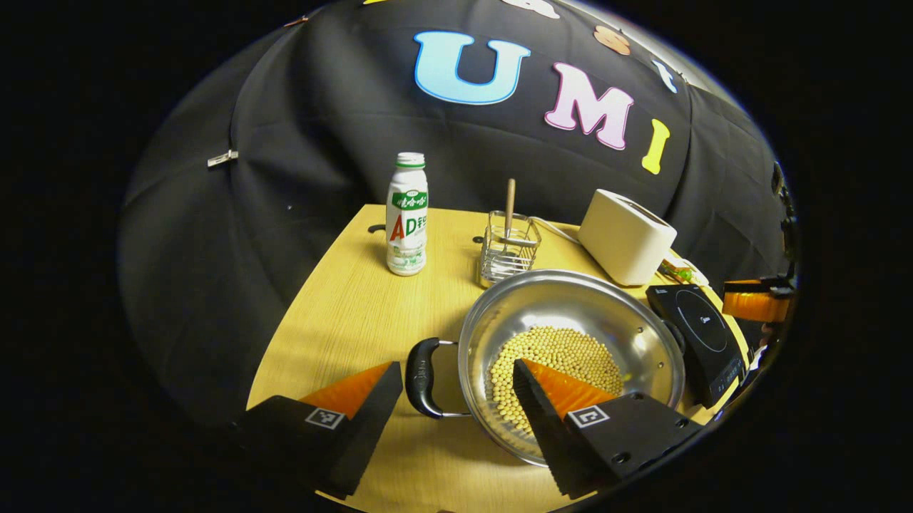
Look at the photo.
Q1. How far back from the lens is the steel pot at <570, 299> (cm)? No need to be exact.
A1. 29

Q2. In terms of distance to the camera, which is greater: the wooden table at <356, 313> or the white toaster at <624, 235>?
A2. white toaster

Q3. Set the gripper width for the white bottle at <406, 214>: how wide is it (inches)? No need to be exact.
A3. 2

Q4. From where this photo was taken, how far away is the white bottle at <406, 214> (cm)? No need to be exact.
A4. 28

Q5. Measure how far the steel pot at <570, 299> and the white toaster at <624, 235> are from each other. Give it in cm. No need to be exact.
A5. 24

